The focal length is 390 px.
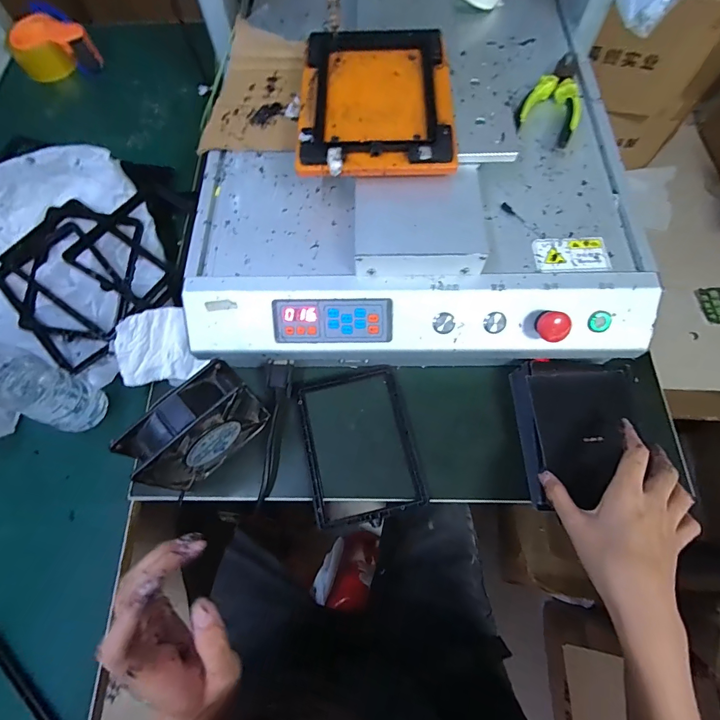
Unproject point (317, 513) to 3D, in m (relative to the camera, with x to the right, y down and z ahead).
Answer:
(-0.044, 0.160, 0.402)

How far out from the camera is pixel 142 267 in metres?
0.513

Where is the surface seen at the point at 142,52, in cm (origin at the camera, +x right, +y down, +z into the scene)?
(-37.1, -52.4, 67.7)

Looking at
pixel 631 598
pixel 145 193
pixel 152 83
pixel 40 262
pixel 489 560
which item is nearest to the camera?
pixel 631 598

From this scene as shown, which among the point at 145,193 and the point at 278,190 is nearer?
the point at 278,190

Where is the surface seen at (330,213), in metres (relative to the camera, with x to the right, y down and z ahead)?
(-0.031, -0.153, 0.414)

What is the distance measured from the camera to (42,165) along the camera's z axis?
48.0 centimetres

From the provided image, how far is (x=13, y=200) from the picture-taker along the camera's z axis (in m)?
0.479

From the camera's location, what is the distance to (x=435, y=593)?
1.616 ft

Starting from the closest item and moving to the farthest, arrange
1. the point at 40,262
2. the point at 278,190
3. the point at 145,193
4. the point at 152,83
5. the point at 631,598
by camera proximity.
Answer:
1. the point at 631,598
2. the point at 278,190
3. the point at 40,262
4. the point at 145,193
5. the point at 152,83

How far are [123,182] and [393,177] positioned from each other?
14.30 inches

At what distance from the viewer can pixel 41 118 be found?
0.699 metres

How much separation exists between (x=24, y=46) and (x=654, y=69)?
60.33 inches

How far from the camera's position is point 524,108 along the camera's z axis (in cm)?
44.5

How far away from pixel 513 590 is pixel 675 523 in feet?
3.705

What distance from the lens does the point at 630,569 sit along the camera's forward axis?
0.928ft

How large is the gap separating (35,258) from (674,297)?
180.9 cm

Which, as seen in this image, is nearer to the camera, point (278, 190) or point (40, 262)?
point (278, 190)

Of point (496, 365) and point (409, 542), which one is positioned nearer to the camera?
point (496, 365)

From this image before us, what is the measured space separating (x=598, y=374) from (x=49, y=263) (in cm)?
66.6

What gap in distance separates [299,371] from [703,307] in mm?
1546

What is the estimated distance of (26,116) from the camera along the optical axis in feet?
2.292

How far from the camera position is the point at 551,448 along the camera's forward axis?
386mm
